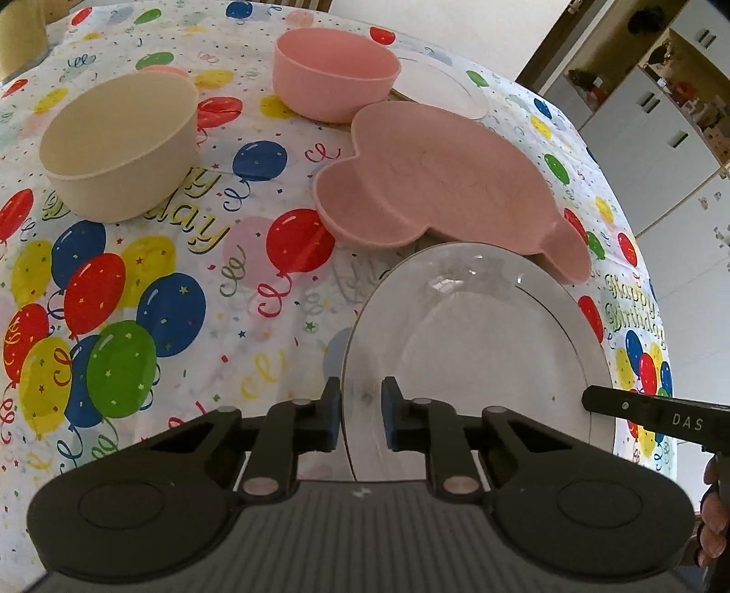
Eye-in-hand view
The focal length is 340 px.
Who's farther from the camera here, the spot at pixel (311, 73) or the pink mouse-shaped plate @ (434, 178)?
the pink mouse-shaped plate @ (434, 178)
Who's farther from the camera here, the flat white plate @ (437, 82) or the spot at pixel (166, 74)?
the flat white plate @ (437, 82)
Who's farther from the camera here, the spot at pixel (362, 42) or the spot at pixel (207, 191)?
the spot at pixel (362, 42)
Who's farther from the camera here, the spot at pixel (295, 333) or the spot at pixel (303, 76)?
the spot at pixel (303, 76)
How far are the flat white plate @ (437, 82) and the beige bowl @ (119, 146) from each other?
0.367 m
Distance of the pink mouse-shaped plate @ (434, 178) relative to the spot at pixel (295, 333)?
0.179 m
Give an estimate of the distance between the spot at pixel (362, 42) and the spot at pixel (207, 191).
0.217 m
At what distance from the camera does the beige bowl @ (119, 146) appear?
0.189 m
